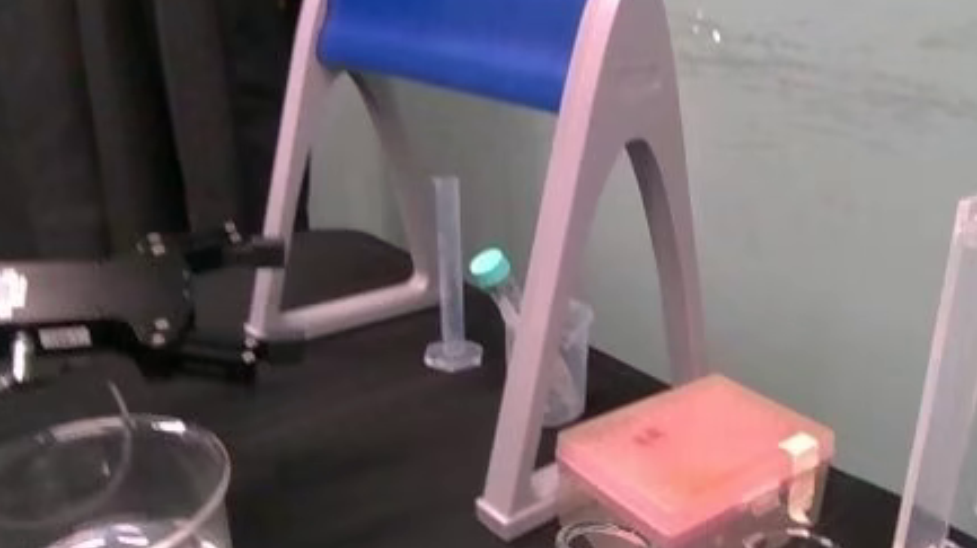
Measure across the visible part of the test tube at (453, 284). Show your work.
Actual size ≈ 13.6 cm
Edges: (453, 177), (453, 370)
Size in the image = 370 − 177 = 193 px
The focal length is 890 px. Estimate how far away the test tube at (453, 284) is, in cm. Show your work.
Depth = focal length × actual size ÷ size in the image = 890 × 13.6 ÷ 193 = 62.7 cm
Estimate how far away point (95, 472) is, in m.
0.311
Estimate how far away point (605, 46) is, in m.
0.396
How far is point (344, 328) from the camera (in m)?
0.682
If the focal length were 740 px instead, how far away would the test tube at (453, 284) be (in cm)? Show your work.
Depth = focal length × actual size ÷ size in the image = 740 × 13.6 ÷ 193 = 52.1 cm
